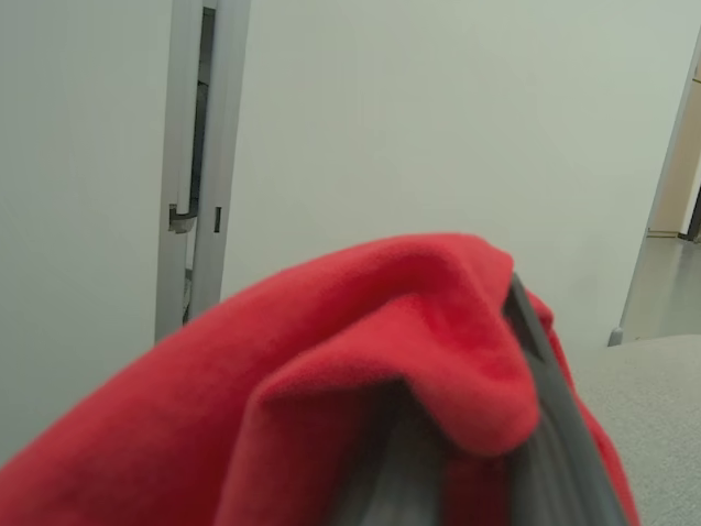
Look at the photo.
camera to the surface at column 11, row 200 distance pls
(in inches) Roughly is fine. 26 inches.
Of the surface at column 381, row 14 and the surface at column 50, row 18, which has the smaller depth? The surface at column 50, row 18.
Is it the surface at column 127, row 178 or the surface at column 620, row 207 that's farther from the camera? The surface at column 620, row 207.
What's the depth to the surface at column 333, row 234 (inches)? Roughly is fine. 33 inches.
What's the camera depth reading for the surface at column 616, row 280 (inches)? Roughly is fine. 46 inches.
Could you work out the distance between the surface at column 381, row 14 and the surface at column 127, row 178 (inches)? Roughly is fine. 16 inches.
